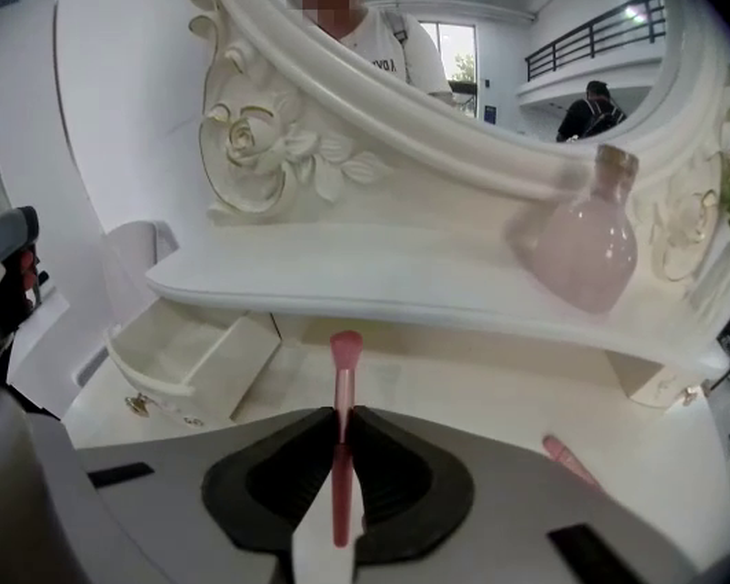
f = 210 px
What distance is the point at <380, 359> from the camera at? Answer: 191mm
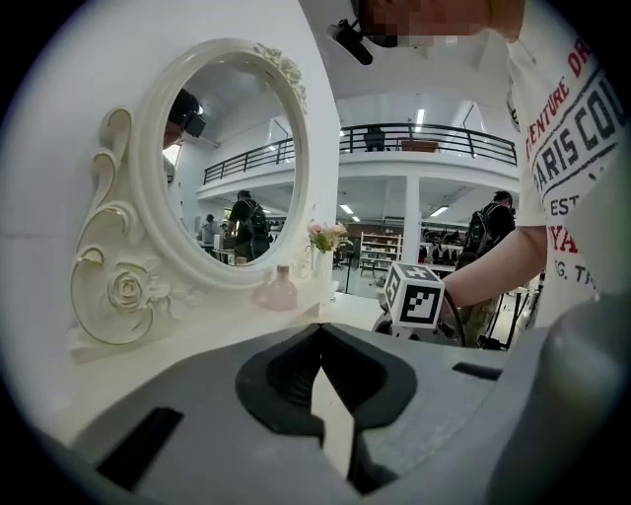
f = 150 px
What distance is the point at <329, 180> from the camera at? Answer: 822mm
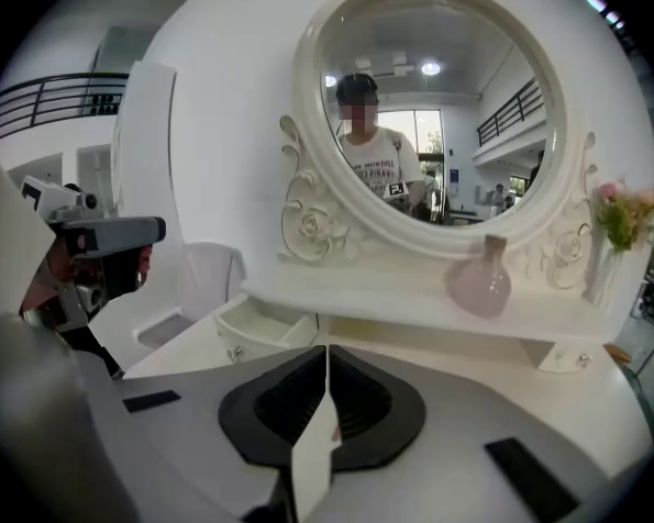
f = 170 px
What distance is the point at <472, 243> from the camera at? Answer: 217mm
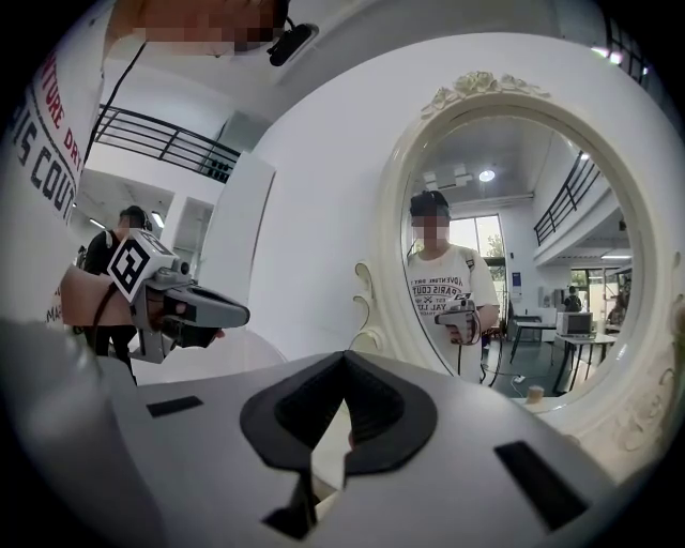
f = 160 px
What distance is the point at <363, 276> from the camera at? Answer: 303mm
